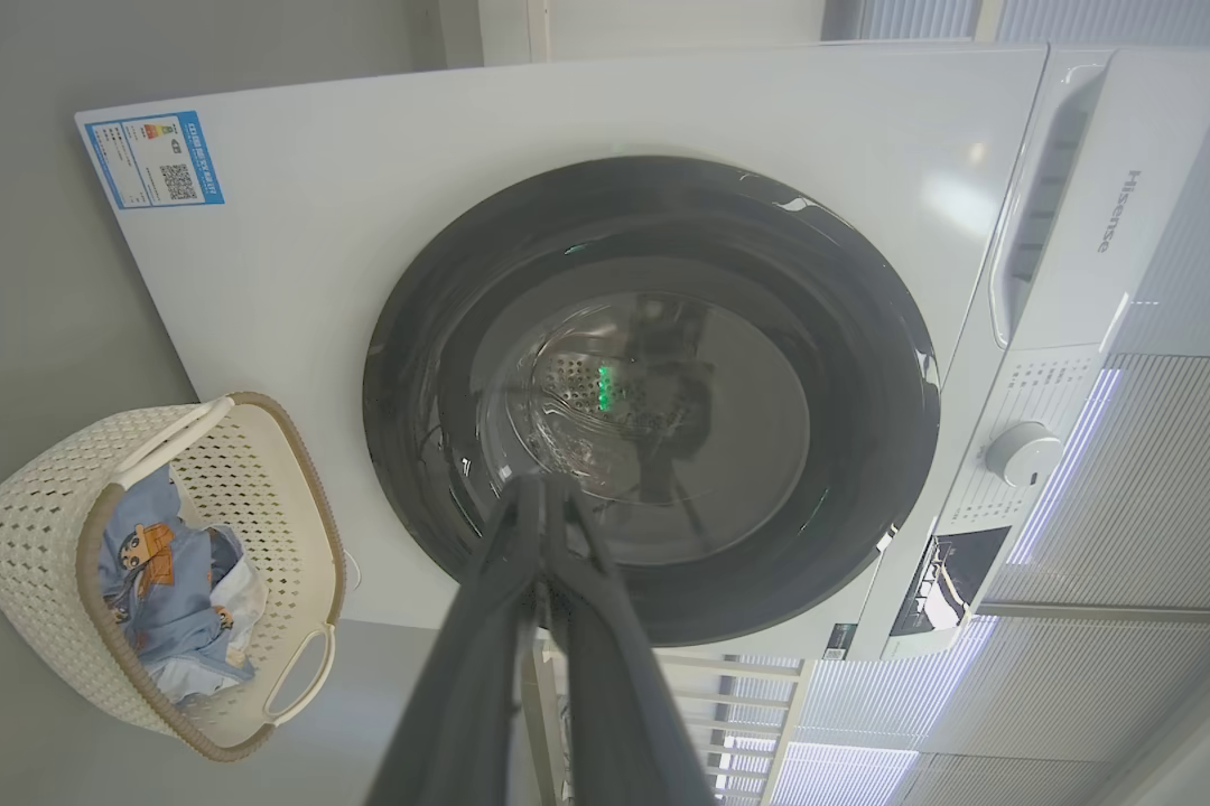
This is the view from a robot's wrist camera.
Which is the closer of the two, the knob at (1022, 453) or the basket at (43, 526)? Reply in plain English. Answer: Comparing the knob at (1022, 453) and the basket at (43, 526), the smaller distance from the camera belongs to the basket.
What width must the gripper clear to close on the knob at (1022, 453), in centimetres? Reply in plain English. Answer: The real-world width of the knob at (1022, 453) is close to 4.9 cm.
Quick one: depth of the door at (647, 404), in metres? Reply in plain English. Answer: The distance from the camera to the door at (647, 404) is 0.505 m.
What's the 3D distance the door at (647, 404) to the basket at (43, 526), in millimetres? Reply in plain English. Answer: A straight line from the door at (647, 404) to the basket at (43, 526) would be 446 mm long.
